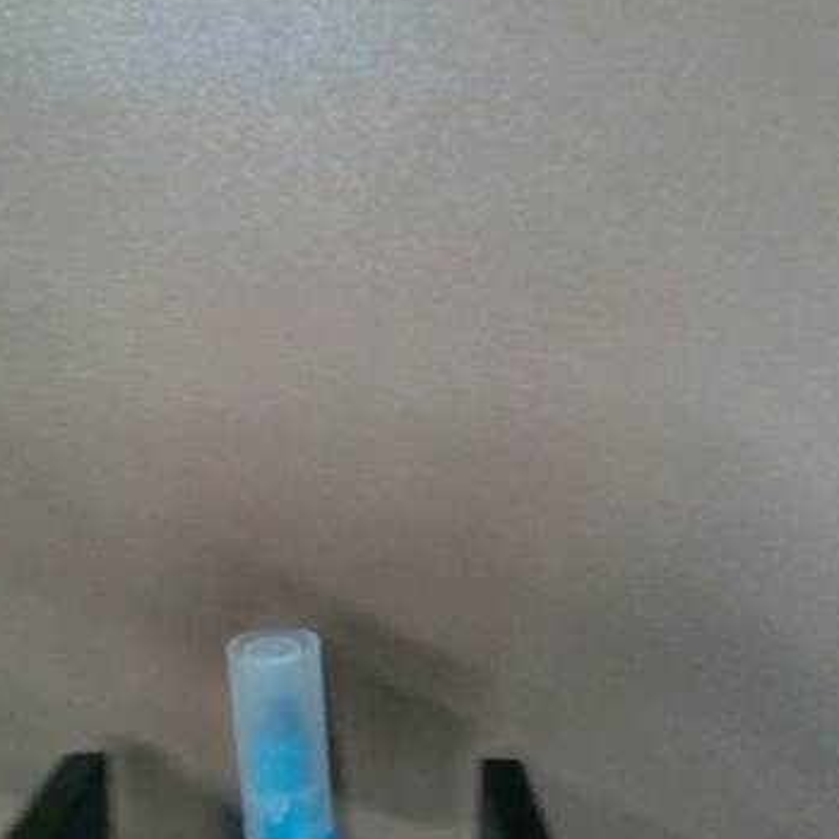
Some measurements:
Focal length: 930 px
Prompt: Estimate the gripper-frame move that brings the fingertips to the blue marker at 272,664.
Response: 0.4 centimetres to the left, 2.7 centimetres up, 0.5 centimetres back

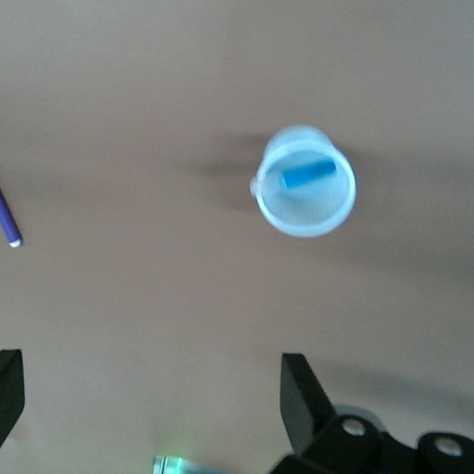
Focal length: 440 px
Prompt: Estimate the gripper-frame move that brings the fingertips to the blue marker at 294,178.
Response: 12.1 centimetres to the right, 5.3 centimetres up, 27.7 centimetres forward

